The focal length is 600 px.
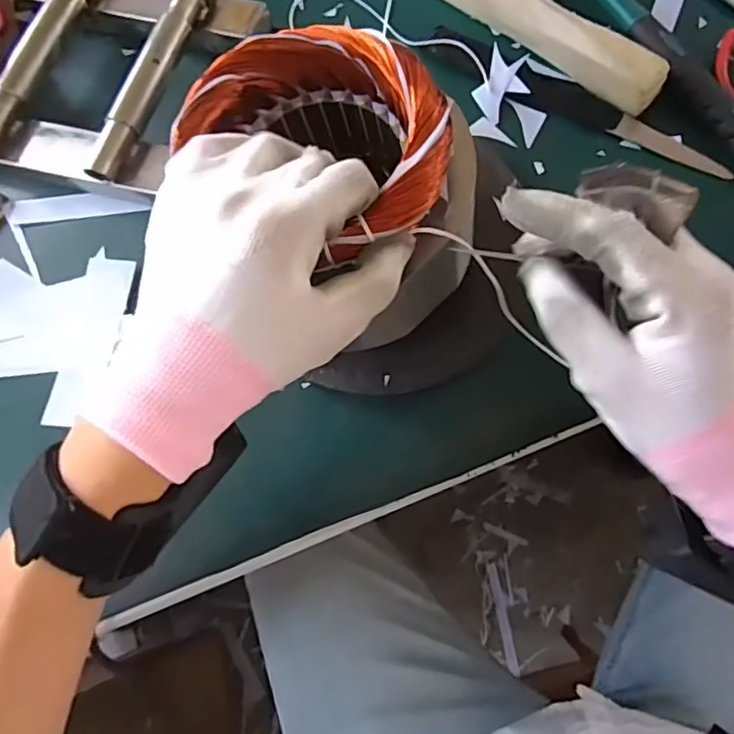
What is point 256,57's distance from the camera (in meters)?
0.282

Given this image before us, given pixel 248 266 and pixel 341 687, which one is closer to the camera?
pixel 248 266

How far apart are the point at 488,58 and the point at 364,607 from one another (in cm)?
45.1

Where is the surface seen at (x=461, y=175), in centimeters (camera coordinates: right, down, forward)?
(4.9, -9.8, 28.8)

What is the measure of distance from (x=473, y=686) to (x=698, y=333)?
41.0 cm

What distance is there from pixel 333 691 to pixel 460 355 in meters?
0.301

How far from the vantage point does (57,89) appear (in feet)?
1.565

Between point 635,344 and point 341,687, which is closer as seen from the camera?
point 635,344

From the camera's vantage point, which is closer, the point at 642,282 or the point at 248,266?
the point at 642,282

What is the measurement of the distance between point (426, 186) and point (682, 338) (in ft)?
0.416

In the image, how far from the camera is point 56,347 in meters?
0.400

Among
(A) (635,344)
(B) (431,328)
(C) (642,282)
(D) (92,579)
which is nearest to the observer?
(C) (642,282)

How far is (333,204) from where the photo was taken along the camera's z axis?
0.749 ft

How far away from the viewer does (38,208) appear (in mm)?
450

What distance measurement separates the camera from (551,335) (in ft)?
0.772

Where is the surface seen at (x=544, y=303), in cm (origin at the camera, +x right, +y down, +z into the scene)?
(7.2, -2.7, 23.4)

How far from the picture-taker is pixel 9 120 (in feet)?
1.422

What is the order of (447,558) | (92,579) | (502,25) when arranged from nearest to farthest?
(92,579) < (502,25) < (447,558)

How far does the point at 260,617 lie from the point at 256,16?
0.500 m

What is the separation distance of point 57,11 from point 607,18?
1.337 ft

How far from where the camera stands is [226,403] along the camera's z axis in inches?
9.48

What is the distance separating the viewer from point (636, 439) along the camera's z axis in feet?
0.763

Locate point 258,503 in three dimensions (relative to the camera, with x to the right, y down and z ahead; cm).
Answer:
(-5.9, 7.5, 38.1)
